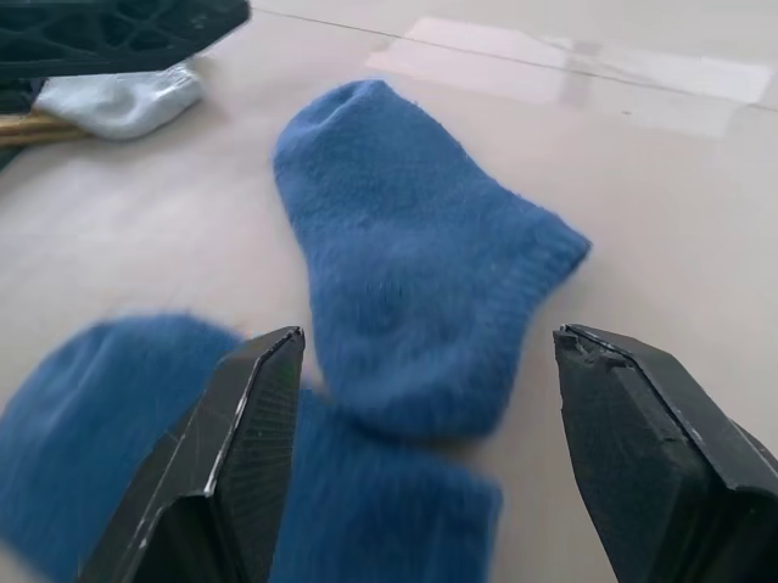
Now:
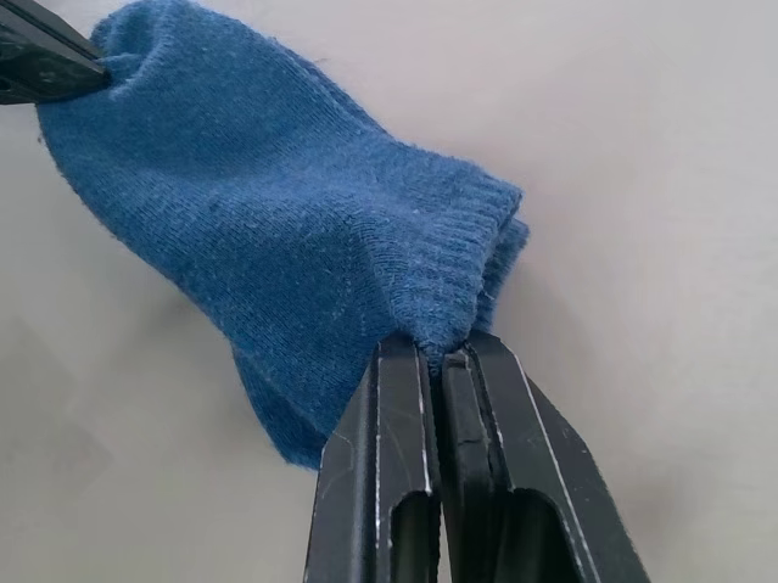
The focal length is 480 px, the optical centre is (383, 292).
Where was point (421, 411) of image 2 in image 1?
on the gripper
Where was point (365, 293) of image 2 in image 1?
moved
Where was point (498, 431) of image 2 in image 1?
on the gripper
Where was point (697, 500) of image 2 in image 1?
out of view
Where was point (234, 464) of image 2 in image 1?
out of view
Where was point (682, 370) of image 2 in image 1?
out of view
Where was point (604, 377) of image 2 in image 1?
out of view
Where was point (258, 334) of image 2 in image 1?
moved
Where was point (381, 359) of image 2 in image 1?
on the gripper
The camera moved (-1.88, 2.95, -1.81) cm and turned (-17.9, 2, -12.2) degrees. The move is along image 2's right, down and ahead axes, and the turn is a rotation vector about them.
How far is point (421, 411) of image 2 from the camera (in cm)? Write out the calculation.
In image 1: it moves with the camera, so can't triangulate
Estimated depth ≈ 6.5 cm
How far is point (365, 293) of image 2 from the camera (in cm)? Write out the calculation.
In image 1: it moved, so can't triangulate
Estimated depth ≈ 10.0 cm
